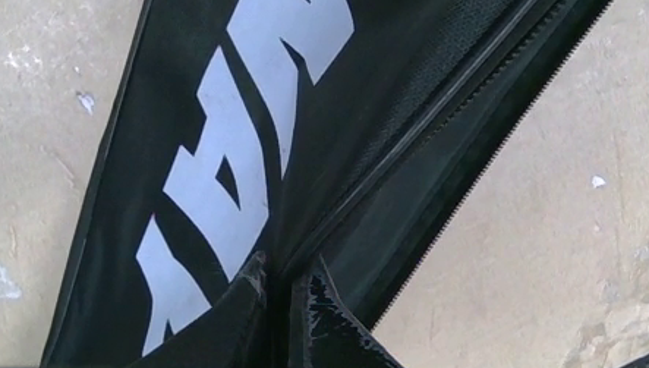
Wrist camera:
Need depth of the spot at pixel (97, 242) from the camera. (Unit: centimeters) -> approximately 24.6 centimeters
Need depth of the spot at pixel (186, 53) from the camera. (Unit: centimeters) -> approximately 22.0 centimeters
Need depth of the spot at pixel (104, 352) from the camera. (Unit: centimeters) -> approximately 25.1 centimeters
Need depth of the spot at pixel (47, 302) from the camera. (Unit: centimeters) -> approximately 26.0 centimeters
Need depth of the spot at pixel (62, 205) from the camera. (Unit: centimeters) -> approximately 24.7 centimeters
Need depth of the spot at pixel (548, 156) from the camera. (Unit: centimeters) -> approximately 26.4 centimeters
